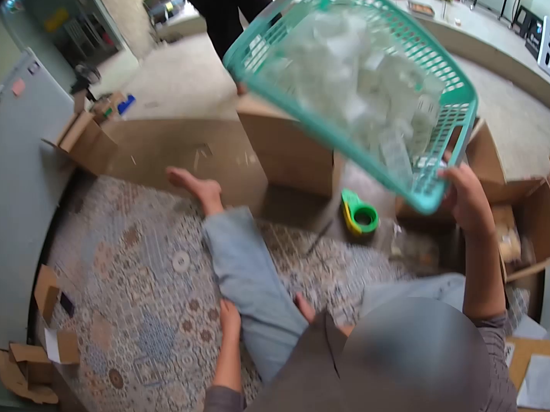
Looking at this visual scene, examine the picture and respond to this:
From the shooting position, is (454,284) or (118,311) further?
(118,311)

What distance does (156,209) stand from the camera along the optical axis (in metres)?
0.878

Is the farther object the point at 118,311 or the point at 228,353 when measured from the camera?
the point at 118,311

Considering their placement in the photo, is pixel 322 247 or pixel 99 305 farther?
pixel 99 305

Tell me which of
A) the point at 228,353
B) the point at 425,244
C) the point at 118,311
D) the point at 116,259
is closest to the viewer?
the point at 228,353

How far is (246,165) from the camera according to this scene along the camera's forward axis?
88.0 cm

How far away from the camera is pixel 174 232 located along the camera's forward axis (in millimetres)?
819

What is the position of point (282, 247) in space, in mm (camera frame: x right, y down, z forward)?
(24, 126, 710)

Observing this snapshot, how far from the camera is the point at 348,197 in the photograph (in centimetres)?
67.4

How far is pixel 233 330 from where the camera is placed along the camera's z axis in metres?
0.471

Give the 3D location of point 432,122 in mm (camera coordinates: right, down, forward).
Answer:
(240, -136, 293)

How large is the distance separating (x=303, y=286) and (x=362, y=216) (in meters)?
0.281

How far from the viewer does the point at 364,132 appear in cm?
31.5

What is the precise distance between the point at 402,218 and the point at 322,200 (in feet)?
0.862

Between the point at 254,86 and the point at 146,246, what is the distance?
78.3 cm

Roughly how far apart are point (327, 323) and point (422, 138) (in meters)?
0.477

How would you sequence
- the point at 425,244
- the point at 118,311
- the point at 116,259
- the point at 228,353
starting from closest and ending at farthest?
the point at 228,353 → the point at 425,244 → the point at 118,311 → the point at 116,259

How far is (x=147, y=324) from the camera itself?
2.256 feet

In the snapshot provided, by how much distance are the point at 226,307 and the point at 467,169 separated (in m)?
0.563

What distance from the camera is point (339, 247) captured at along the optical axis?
26.82 inches

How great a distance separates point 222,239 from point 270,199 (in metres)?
0.226

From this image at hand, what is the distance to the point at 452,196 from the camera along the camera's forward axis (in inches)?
10.59

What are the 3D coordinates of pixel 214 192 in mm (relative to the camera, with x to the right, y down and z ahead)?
(-205, -48, 787)
